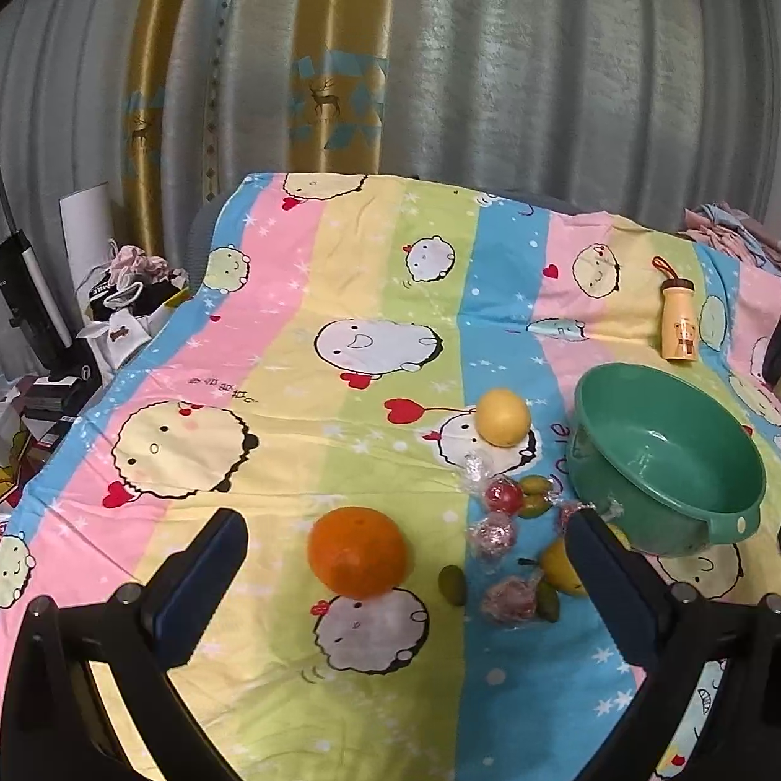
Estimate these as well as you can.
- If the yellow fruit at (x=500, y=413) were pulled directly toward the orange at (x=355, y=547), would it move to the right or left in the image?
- left
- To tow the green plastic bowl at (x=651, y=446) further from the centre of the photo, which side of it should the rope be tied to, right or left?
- right
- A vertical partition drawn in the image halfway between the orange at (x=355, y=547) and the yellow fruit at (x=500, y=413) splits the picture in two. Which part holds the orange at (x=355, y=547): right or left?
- left
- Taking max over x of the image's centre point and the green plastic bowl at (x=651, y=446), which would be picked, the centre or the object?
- the object
